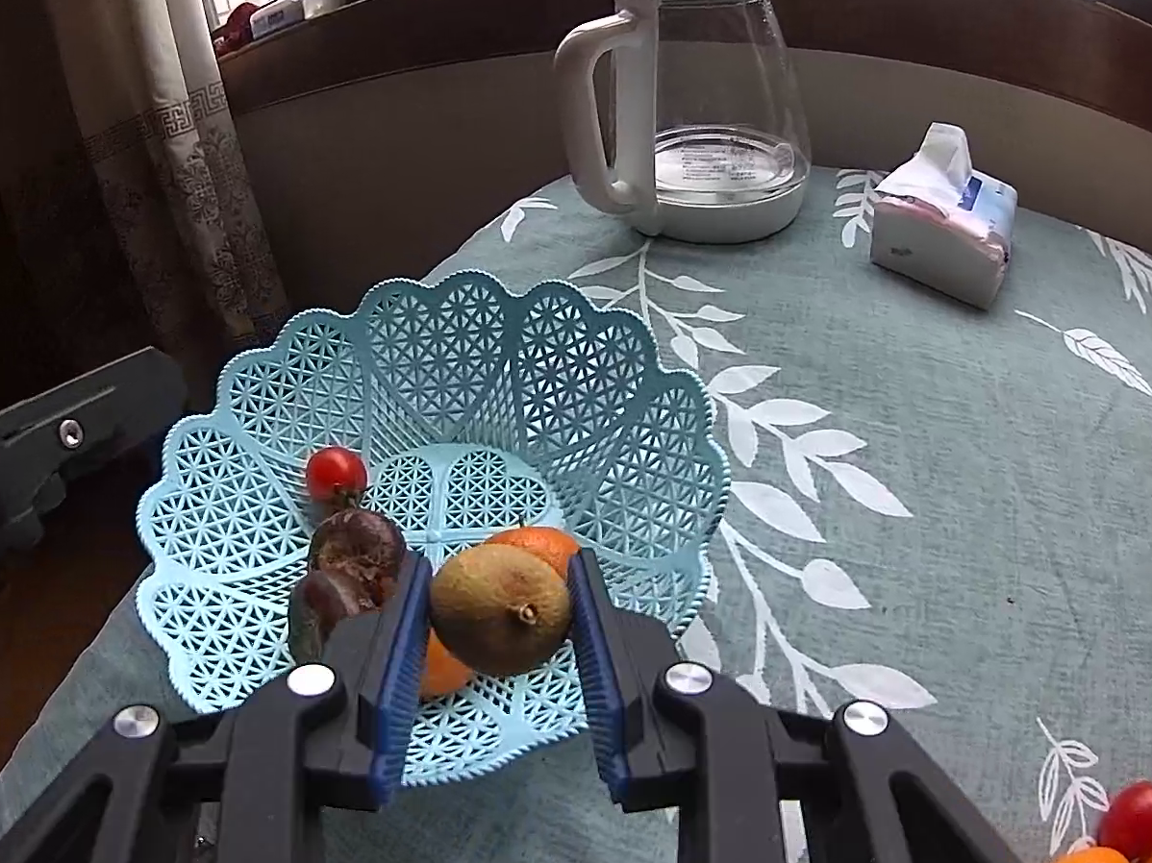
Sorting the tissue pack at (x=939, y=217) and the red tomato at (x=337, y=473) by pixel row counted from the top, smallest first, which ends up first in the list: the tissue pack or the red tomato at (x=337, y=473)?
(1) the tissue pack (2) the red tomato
1

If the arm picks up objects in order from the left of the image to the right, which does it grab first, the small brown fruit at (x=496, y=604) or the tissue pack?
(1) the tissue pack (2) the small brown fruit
2

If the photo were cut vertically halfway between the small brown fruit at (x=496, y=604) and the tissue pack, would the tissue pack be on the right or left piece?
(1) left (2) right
2

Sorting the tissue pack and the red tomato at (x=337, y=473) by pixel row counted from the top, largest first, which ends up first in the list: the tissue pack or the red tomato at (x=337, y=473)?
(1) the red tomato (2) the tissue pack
1

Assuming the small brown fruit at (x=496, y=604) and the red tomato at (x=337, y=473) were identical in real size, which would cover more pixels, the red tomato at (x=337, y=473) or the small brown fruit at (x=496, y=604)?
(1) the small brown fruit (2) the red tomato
1

